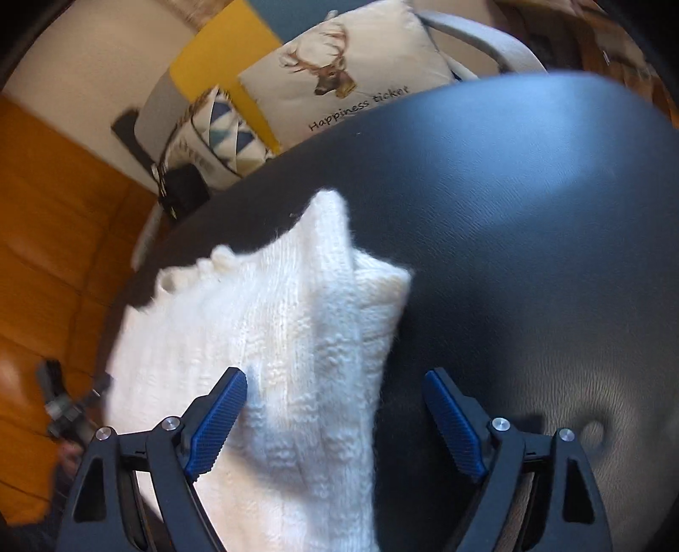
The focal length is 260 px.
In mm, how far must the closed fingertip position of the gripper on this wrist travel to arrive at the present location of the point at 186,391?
108

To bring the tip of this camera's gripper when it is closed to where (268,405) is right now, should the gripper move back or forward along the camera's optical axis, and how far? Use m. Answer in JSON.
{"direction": "back", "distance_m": 0.025}

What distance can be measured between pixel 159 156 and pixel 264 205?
98.3 centimetres

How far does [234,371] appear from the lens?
0.103m

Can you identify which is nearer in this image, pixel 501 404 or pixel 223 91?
pixel 501 404

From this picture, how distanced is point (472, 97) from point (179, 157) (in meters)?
0.876

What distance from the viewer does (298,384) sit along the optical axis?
100 mm

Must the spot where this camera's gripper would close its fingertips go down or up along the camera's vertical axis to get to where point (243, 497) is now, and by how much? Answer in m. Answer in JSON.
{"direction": "down", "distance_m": 0.070}

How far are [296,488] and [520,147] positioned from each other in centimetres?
23.5

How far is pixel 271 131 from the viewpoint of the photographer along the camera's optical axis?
2.066ft

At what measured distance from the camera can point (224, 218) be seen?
0.289m

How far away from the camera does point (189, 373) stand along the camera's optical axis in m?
0.151

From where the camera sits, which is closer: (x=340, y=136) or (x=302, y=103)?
(x=340, y=136)

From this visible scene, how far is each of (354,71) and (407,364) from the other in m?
0.640

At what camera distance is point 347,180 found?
0.193 metres

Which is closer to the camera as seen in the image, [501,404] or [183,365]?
[501,404]

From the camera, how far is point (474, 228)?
12.6cm

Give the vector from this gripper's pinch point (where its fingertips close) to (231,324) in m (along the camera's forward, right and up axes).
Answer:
(0.019, -0.065, 0.018)

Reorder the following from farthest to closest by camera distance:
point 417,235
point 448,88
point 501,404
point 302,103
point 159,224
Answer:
point 159,224
point 302,103
point 448,88
point 417,235
point 501,404

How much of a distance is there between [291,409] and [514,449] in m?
0.083

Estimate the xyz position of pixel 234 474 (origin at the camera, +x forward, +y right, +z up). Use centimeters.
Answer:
(10.4, -5.3, -9.5)

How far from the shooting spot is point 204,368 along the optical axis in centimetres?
14.3

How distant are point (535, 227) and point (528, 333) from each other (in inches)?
2.29

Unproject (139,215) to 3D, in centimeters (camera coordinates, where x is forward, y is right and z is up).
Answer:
(121.9, -122.2, 48.6)

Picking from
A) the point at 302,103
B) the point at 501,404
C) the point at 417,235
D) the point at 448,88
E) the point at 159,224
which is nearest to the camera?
the point at 501,404

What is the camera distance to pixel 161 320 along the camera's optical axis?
0.733 feet

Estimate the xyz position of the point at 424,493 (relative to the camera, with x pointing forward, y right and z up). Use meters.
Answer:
(0.084, 0.038, -0.088)
